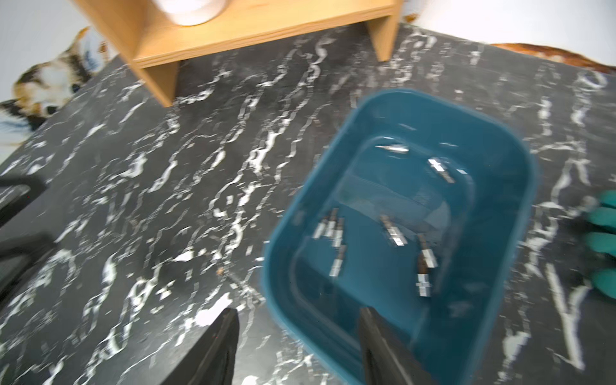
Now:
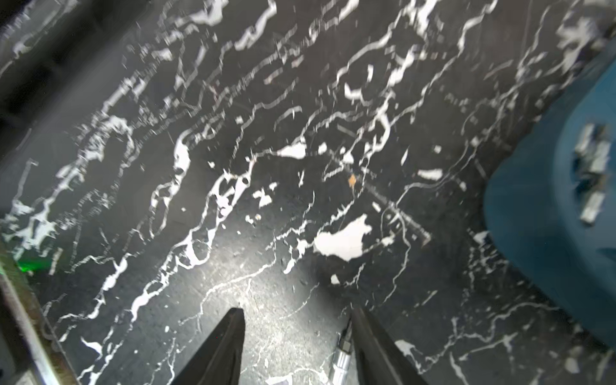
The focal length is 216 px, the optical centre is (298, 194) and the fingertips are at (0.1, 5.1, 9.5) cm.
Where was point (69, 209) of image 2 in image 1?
[18, 330]
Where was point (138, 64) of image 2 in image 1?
[81, 210]
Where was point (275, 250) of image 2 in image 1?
[170, 330]
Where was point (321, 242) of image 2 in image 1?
[199, 317]
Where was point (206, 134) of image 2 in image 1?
[127, 253]
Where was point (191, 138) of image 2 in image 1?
[116, 258]
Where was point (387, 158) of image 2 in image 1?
[239, 252]
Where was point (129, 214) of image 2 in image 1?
[67, 324]
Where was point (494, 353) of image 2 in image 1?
[301, 370]
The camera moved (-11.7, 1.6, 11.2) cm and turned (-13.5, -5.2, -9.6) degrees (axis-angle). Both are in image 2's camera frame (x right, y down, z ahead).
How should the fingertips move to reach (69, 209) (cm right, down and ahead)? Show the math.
In image 1: (18, 330)
Lens distortion: small, but non-square pixels can throw off triangulation
Estimated depth ≈ 19.9 cm
Right of the camera ≈ -21.3 cm
Down from the camera ≈ 1.3 cm
From the fingertips = (right, down, depth) - fingertips = (-21.3, 1.3, 19.9) - (0.1, 5.1, 9.5) = (-21.4, -3.8, 10.4) cm
Is that point where the fingertips would close? no
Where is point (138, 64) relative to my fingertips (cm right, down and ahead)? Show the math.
In image 1: (81, 210)
Lens distortion: small, but non-square pixels can throw off triangulation
Estimated depth ≈ 21.5 cm
Right of the camera ≈ -16.0 cm
Down from the camera ≈ -12.2 cm
From the fingertips = (right, down, depth) - fingertips = (-16.0, -12.2, 21.5) - (0.1, 5.1, 9.5) = (-16.1, -17.3, 12.0) cm
Is that point where the fingertips would close? no
